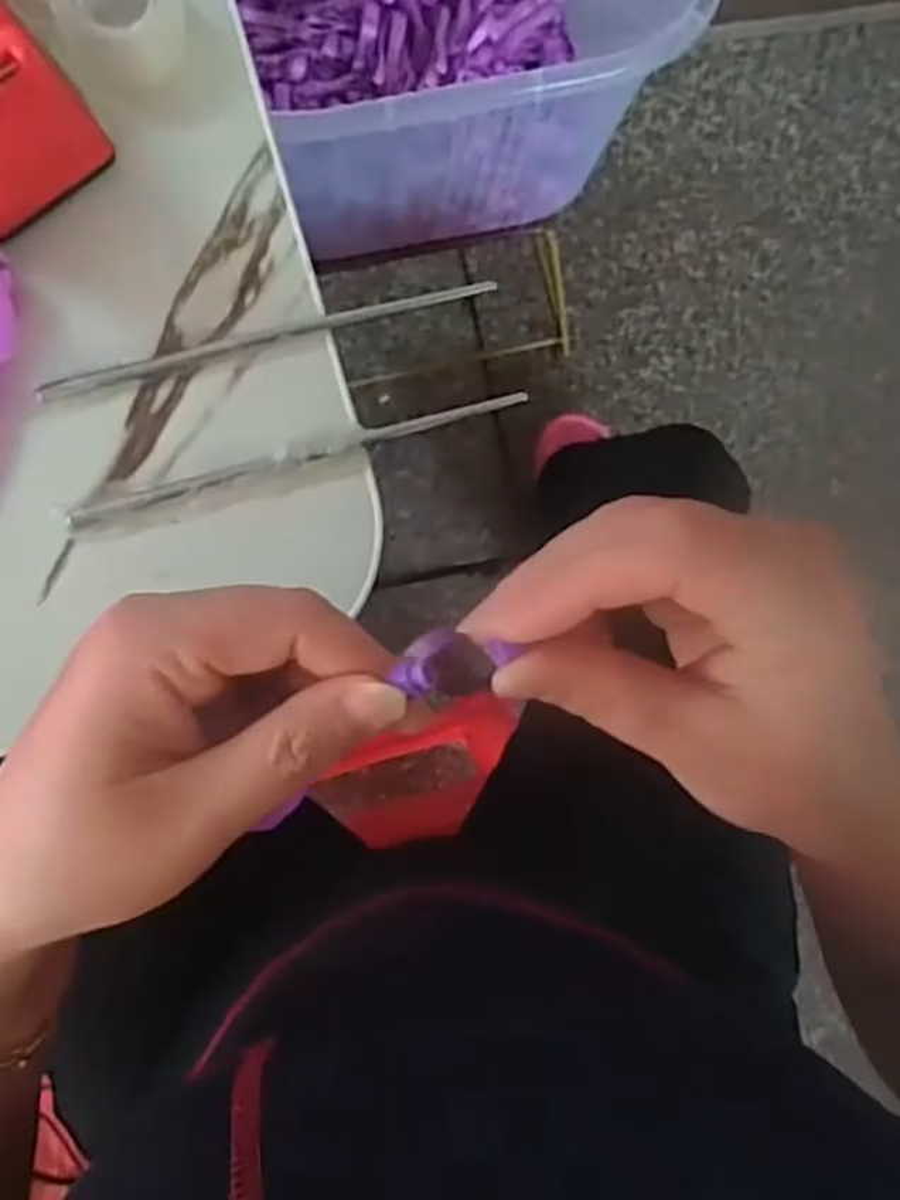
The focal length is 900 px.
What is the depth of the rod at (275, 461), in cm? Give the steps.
Edge pixels: (67, 522), (521, 391)
Physical size ≈ 18.5 cm
Size in pixels = √((521 − 67)² + (522 − 391)²) = 473 px
Depth = focal length × physical size / size in pixels = 900 × 18.5 / 473 = 35.2 cm
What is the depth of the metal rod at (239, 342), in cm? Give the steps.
Edge pixels: (34, 397), (495, 286)
Physical size ≈ 18.9 cm
Size in pixels = √((495 − 34)² + (397 − 286)²) = 474 px
Depth = focal length × physical size / size in pixels = 900 × 18.9 / 474 = 35.9 cm
